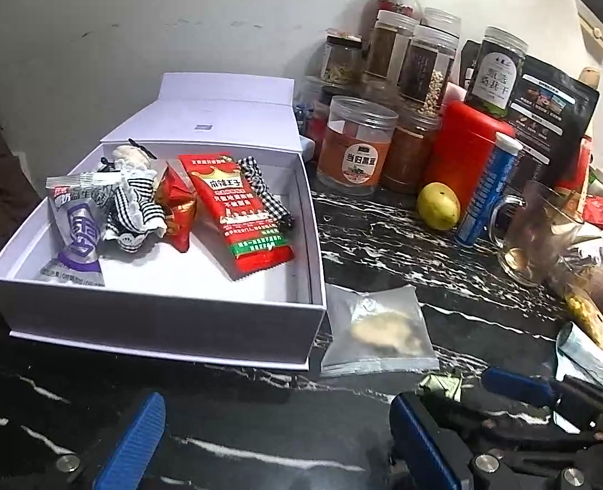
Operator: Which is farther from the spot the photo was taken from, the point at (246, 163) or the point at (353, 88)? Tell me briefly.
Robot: The point at (353, 88) is farther.
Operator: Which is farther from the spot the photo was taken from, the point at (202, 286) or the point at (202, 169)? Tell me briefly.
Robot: The point at (202, 169) is farther.
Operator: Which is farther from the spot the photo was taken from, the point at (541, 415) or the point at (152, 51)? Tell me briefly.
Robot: The point at (152, 51) is farther.
